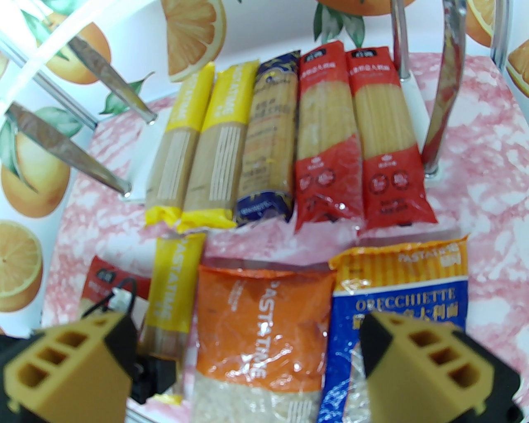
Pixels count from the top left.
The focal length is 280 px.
[INFO] L/R of the yellow spaghetti pack at column 173, row 298 w.r.t. gripper: left
[INFO] distance from fingertips to the orange bag at column 264, row 326: 213 millimeters
[INFO] approach-axis distance from the jaw tips to the yellow spaghetti pack at column 173, row 298: 206 millimeters
